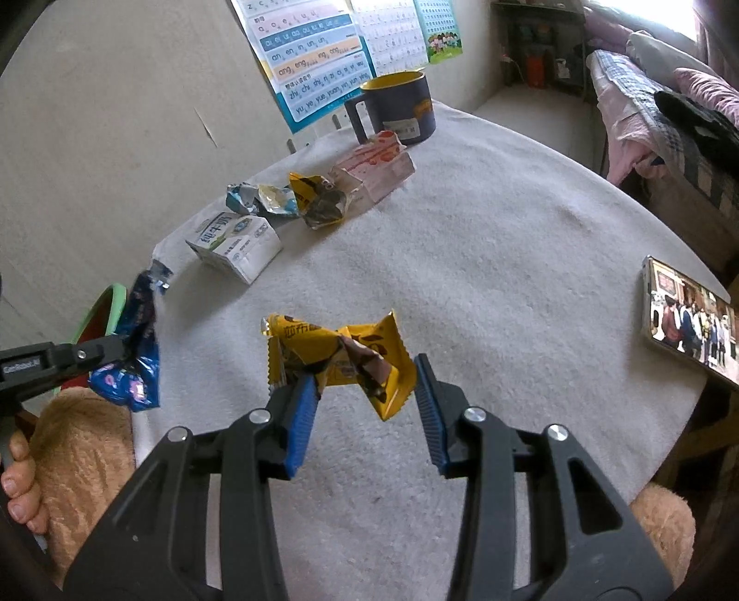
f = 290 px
Looking at the pink wrapper @ column 379, row 171 and the yellow wrapper @ column 337, row 356, the camera sits closer to the yellow wrapper.
Seen from the camera, of the teal wrapper @ column 259, row 199 and the surface at column 584, row 203 the further one is the teal wrapper @ column 259, row 199.
The estimated depth of the yellow-black wrapper @ column 319, row 204 from the camera is 24.4cm.
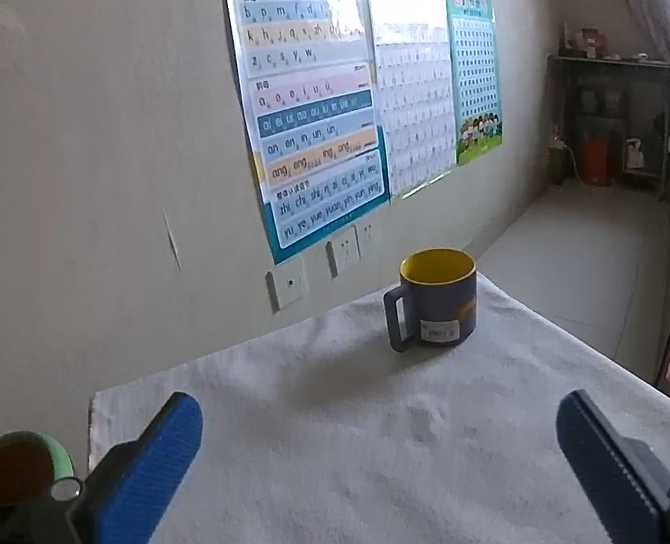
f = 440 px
Looking at the white cloth @ column 383, row 501 and the dark blue mug @ column 438, row 300, the camera sits closer to the white cloth.
Seen from the camera, of the surface at column 189, row 169 and the surface at column 312, row 343 the further one is the surface at column 189, row 169.
The estimated depth of the surface at column 275, row 401 from the camera is 43.2cm.
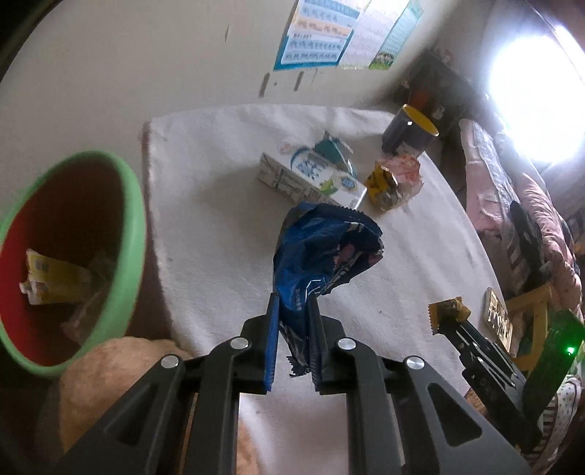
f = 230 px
Looking at the milk carton @ column 311, row 179 and the surface at column 131, row 349, the camera sits closer to the surface at column 131, row 349.
Seen from the camera, of the crumpled blue wrapper @ column 318, row 252 and the surface at column 390, row 274 the further one is the surface at column 390, row 274.
The estimated depth of the surface at column 275, row 138 from the camera is 27.7cm.
